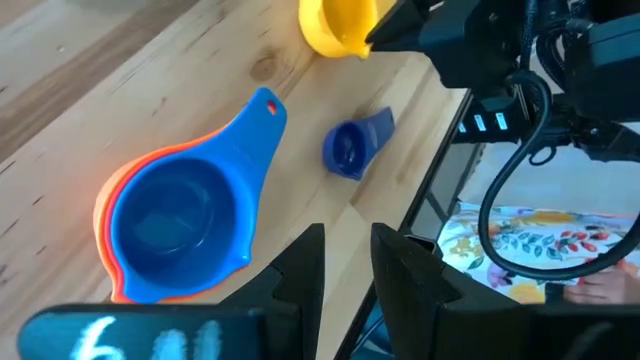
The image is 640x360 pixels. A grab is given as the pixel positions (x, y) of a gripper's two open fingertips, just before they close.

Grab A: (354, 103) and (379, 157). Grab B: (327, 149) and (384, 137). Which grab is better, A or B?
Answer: A

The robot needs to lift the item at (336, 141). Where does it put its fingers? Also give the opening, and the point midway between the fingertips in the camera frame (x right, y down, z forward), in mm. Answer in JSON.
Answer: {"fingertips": [[357, 99], [359, 185]], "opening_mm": 90, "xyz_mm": [38, -42, 340]}

